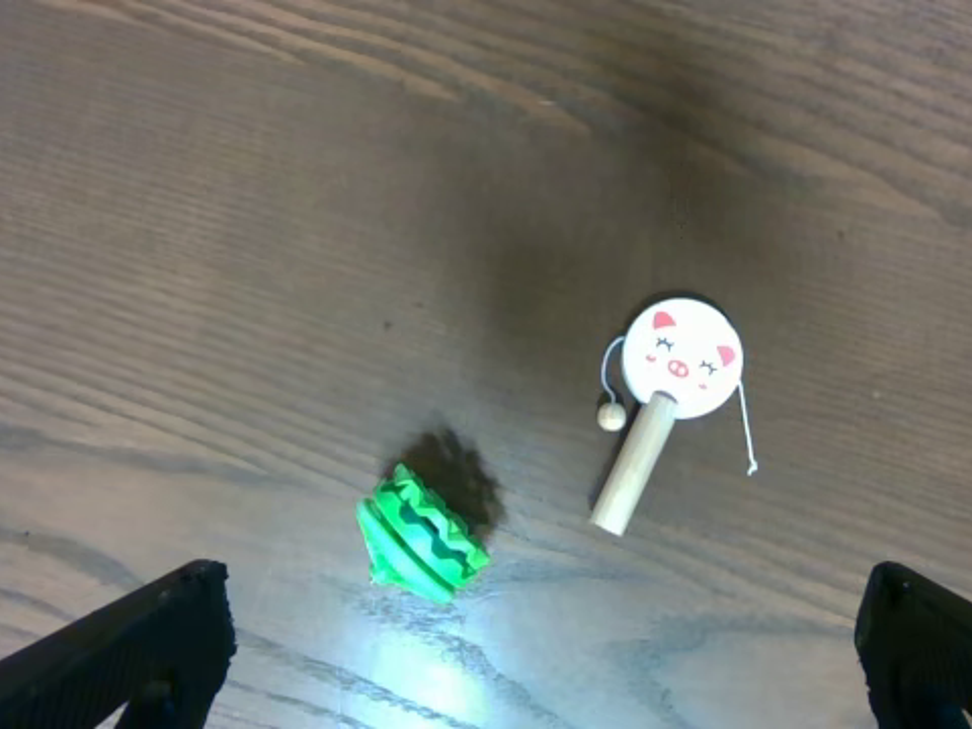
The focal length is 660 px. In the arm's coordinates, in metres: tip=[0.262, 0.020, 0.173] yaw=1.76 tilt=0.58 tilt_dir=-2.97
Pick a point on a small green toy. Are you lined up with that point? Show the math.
Small green toy: at (430, 557)
Spot straight below the gripper: (526, 499)
Gap right in the image ≈ -0.034 m
Gap up in the image ≈ -0.017 m
Image right, in the arm's axes = (cos(yaw), sin(yaw)) = (cos(1.76), sin(1.76)) = (-0.188, 0.982)
Image up, in the arm's axes = (-sin(yaw), cos(yaw)) = (-0.982, -0.188)
Move = gap right × image right + gap up × image up = -0.034 × (-0.188, 0.982) + (-0.017) × (-0.982, -0.188) = (0.023, -0.030) m
New position = tip + move = (0.262, 0.020) + (0.023, -0.030) = (0.285, -0.010) m
Length of the move = √(0.023² + (-0.030)²) = 0.038 m
Lined up (within 0.02 m)? 0.038 ≥ 0.02, so no
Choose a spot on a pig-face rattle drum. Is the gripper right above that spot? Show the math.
Pig-face rattle drum: at (681, 345)
Spot straight below the gripper: (526, 499)
Gap right in the image ≈ 0.063 m
Gap up in the image ≈ 0.064 m
Image right, in the arm's axes = (cos(yaw), sin(yaw)) = (cos(1.76), sin(1.76)) = (-0.188, 0.982)
Image up, in the arm's axes = (-sin(yaw), cos(yaw)) = (-0.982, -0.188)
Move = gap right × image right + gap up × image up = 0.063 × (-0.188, 0.982) + 0.064 × (-0.982, -0.188) = (-0.075, 0.050) m
New position = tip + move = (0.262, 0.020) + (-0.075, 0.050) = (0.187, 0.070) m
Length of the move = √((-0.075)² + 0.050²) = 0.090 m
Lined up (within 0.02 m)? 0.090 ≥ 0.02, so no
